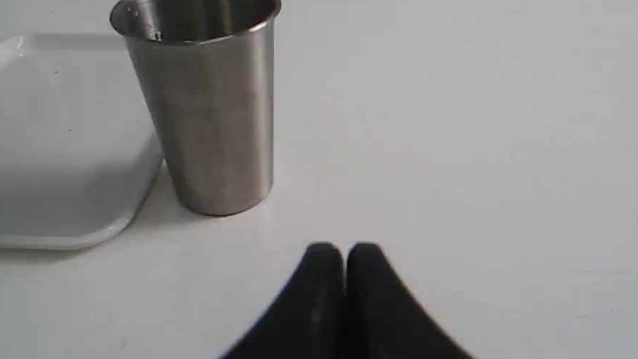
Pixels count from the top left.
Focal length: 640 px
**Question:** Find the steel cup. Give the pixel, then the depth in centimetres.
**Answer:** (x=204, y=90), 33.0cm

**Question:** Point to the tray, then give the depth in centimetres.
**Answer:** (x=13, y=149), 45.1cm

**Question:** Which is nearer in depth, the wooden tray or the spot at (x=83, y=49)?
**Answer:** wooden tray not visible

